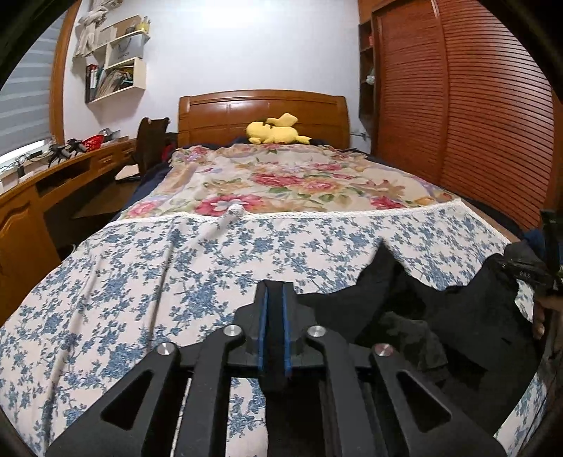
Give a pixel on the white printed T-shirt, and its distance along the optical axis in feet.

White printed T-shirt not visible

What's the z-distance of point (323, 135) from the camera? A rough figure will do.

Roughly 5 feet

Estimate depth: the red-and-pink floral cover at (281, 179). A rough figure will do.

Roughly 3 feet

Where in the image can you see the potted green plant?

Not in frame

